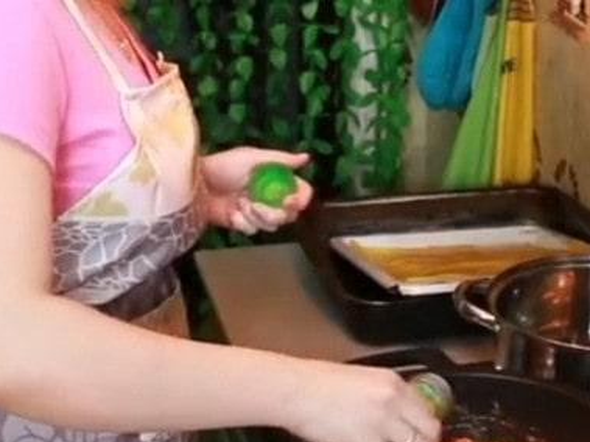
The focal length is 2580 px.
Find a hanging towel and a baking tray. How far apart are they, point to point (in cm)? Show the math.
Hanging towel: pixel (480, 120), depth ≈ 344.4 cm
Baking tray: pixel (425, 218), depth ≈ 323.0 cm
Difference in the image plane ≈ 15.1 cm
Depth difference = 344.4 - 323.0 = 21.4 cm
Straight-line distance = √(difference in the image plane² + depth difference²) = √(15.1² + 21.4²) = 26.2 cm
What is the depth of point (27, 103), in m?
2.097
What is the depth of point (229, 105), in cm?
346.9
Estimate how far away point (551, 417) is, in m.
2.542
